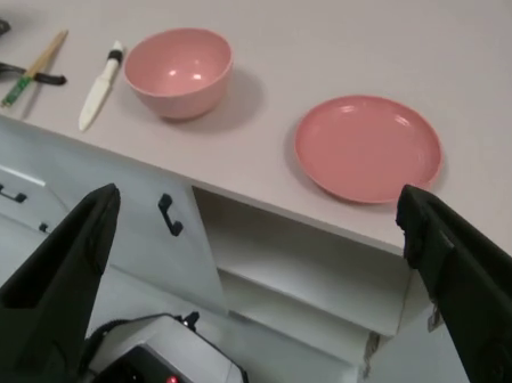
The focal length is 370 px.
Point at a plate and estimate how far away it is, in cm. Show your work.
Pixel: (367, 143)
Edge pixels: (295, 149), (440, 149)
Span in the image = 440 - 295 = 145 px
Actual span ≈ 16.3 cm
Distance = focal length × actual span / span in the image = 370 × 16.3 / 145 = 41.6 cm
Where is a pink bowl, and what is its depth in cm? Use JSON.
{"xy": [177, 67], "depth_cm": 53.8}
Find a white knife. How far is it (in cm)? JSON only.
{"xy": [104, 81], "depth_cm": 57.1}
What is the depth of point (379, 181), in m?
0.43
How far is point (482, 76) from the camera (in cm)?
50.6
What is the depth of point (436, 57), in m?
0.54
